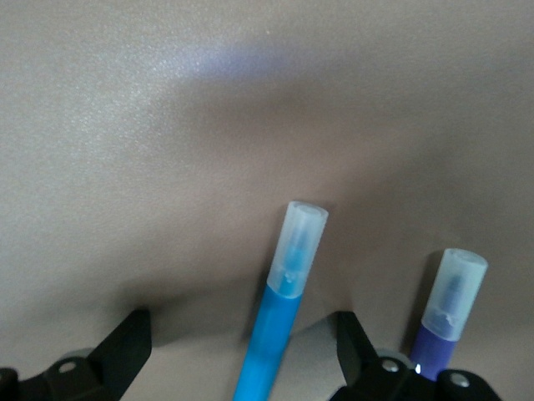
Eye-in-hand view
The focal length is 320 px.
Which sits closer to the frame's left border: the purple pen at [446, 322] or the blue marker at [279, 326]?
A: the purple pen B: the blue marker
Answer: B
If the purple pen at [446, 322] got shoved away from the blue marker at [279, 326], would it move to the right from the camera's view?
A: no B: yes
Answer: B
